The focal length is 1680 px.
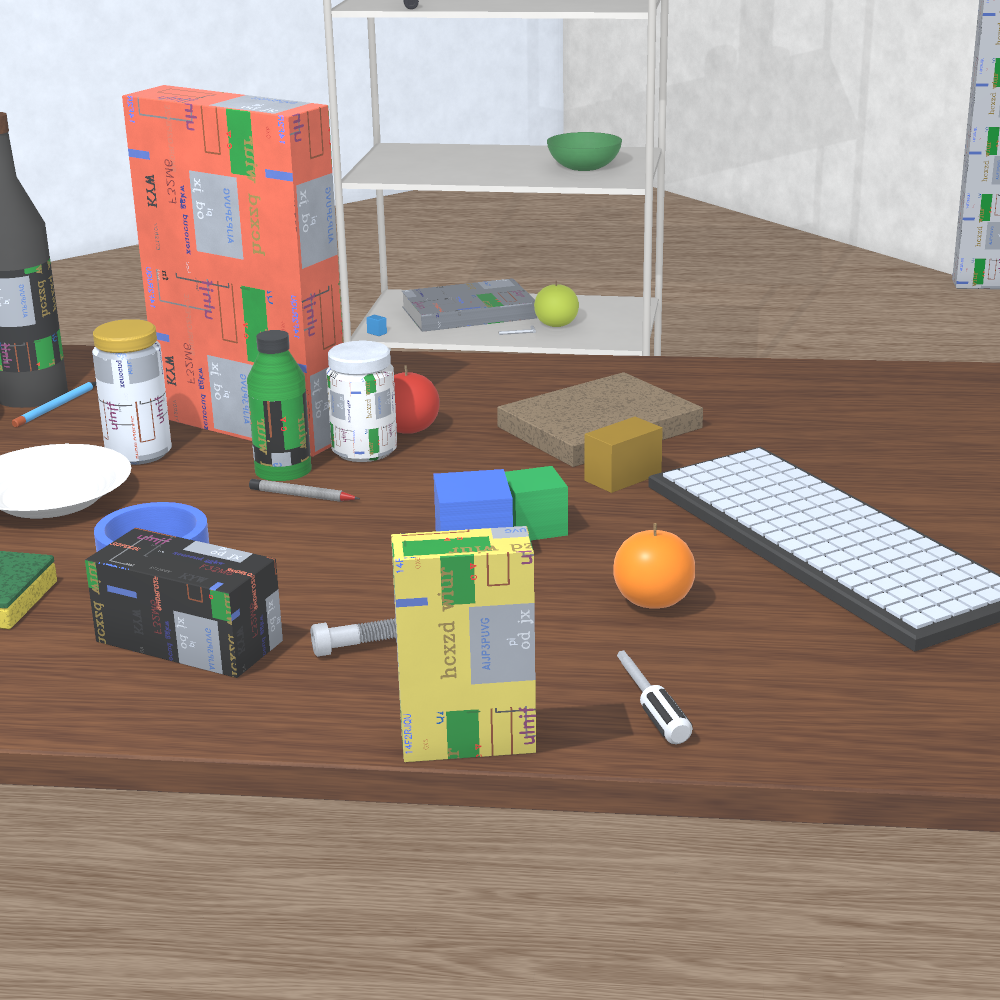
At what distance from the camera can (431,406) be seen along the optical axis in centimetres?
167.3

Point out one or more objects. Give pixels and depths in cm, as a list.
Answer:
- box [185,601]: 126.0 cm
- keyboard [839,546]: 141.1 cm

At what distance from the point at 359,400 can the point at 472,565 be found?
531mm

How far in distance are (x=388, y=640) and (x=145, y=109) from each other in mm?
612

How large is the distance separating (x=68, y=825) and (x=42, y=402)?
67.5 centimetres

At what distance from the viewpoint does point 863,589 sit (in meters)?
1.341

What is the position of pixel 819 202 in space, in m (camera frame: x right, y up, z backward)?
(0.869, 0.809, -4.580)

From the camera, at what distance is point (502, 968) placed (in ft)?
6.332

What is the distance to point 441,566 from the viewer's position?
3.608ft

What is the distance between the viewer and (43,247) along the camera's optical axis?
1.739 m

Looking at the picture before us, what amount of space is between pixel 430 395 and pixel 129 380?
292mm

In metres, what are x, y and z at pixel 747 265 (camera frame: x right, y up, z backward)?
(0.643, 0.610, -4.377)

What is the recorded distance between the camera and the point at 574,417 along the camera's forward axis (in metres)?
1.667

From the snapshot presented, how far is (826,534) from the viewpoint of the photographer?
143.2cm

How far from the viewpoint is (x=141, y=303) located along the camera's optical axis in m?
4.187

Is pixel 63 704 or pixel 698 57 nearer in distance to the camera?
pixel 63 704

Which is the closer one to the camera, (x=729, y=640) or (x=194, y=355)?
(x=729, y=640)

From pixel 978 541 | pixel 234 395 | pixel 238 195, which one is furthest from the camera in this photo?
pixel 234 395
